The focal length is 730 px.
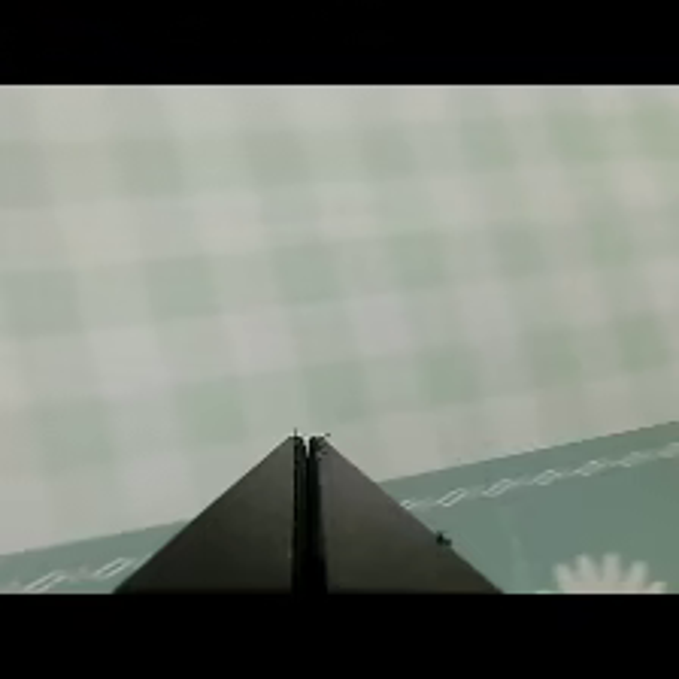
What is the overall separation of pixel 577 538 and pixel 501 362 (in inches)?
4.79

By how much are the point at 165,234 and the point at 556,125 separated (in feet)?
0.908

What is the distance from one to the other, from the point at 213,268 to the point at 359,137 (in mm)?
129

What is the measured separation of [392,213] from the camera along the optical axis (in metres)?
0.458

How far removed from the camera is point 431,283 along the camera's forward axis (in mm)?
459

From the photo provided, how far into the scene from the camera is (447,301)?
1.510 feet

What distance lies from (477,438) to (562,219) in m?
0.161

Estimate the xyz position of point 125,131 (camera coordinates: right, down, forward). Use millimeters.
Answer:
(-110, -127, 419)

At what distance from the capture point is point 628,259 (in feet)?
1.645

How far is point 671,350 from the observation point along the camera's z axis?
0.506m

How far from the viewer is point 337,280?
44.2cm

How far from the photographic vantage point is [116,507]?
393 millimetres

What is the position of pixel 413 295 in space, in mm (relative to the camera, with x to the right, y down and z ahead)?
(61, -35, 455)

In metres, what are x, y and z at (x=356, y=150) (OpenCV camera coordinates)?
(0.025, -0.127, 0.458)

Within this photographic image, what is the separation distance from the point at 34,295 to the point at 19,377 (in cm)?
4.5

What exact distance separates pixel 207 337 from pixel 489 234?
19.7 centimetres

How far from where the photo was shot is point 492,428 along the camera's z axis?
0.459 meters

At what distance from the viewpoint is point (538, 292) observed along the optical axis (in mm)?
479
